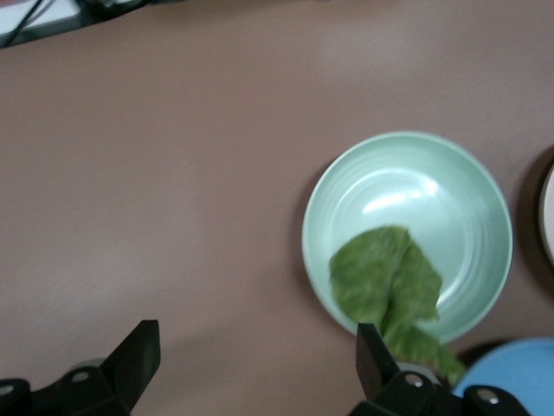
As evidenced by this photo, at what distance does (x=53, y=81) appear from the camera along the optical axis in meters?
0.331

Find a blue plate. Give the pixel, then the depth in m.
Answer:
(512, 373), 0.321 m

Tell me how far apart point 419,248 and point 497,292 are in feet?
0.257

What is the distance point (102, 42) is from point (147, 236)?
0.203 meters

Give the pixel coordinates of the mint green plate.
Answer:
(406, 186)

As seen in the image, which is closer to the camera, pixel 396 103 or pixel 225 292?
pixel 225 292

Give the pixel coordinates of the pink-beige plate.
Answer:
(546,208)

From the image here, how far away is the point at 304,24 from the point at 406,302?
298 millimetres

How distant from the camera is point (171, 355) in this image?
0.315 metres

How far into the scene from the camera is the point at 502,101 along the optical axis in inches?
13.97

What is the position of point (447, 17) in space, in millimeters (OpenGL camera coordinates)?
(181, 210, -360)

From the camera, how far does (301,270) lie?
0.328 meters

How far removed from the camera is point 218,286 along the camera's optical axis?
0.323 m

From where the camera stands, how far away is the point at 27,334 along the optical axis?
12.18 inches

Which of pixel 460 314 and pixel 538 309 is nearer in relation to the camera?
pixel 460 314

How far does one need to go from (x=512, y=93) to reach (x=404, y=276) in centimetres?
23.2

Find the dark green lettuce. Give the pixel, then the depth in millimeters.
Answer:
(385, 282), 321 millimeters

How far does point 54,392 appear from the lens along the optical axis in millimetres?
103

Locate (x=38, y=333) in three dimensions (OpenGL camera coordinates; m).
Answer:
(-0.225, -0.113, -0.310)

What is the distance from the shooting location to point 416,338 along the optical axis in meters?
0.295

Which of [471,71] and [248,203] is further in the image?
[471,71]
